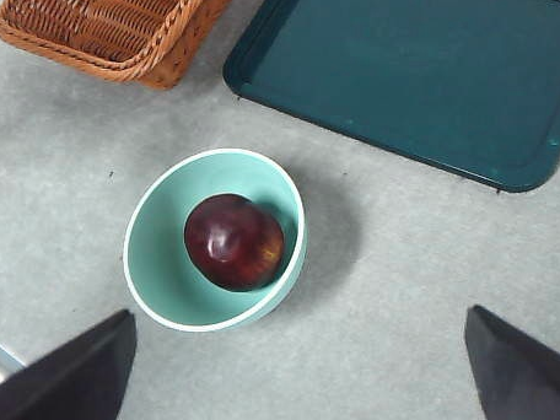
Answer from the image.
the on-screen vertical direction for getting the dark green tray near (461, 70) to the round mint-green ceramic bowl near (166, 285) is down
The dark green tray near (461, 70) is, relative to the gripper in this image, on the right.
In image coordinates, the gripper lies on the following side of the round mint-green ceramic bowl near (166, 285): right.
